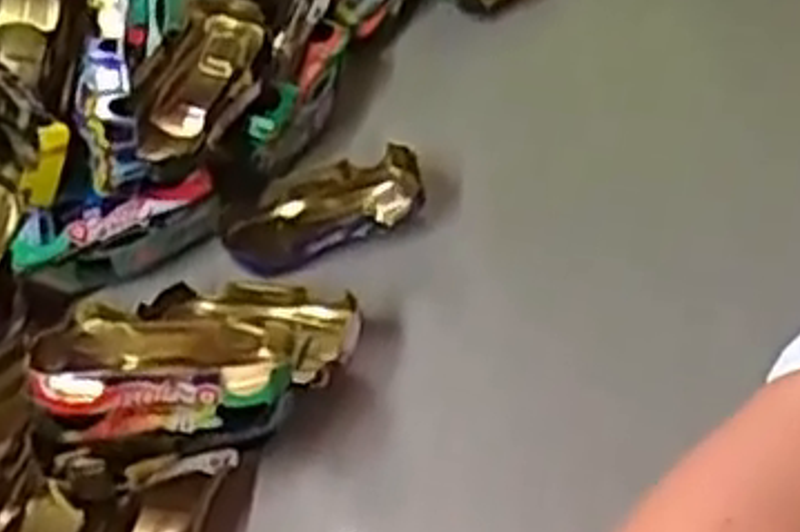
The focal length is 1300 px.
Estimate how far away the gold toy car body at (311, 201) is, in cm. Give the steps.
Endpoints: (224, 247), (421, 168)
Real size ≈ 6.7 cm
Size in the image = √((421 - 224)² + (247 - 168)²) = 212 px
Distance = focal length · real size / size in the image = 1300 · 6.7 / 212 = 41.1 cm
